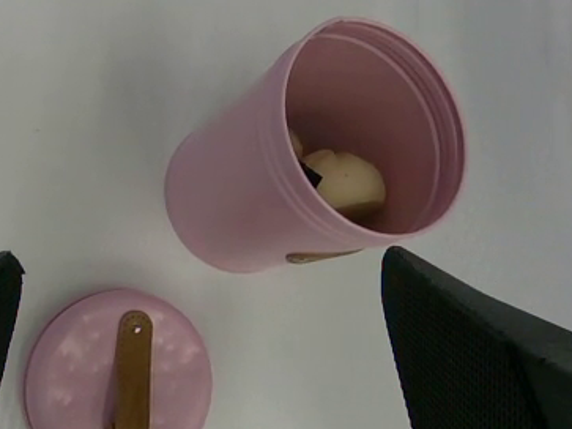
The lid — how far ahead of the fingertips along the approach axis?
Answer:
about 2 inches
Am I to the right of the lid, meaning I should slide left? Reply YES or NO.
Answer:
YES
